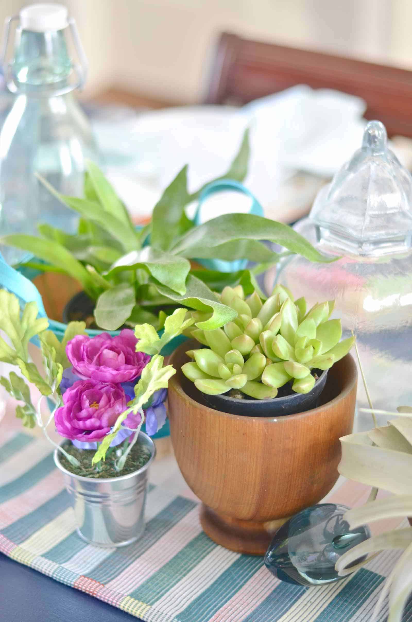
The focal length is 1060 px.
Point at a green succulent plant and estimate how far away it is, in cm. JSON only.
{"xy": [265, 344], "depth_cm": 68.7}
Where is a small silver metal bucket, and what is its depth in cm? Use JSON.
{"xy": [110, 502], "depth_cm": 72.4}
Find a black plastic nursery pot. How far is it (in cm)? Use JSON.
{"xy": [269, 404], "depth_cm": 67.9}
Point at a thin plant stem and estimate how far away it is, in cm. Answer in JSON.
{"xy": [375, 422], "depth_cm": 73.0}
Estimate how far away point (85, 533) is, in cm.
74.7
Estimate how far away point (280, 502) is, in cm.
69.4
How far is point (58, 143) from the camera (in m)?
1.048
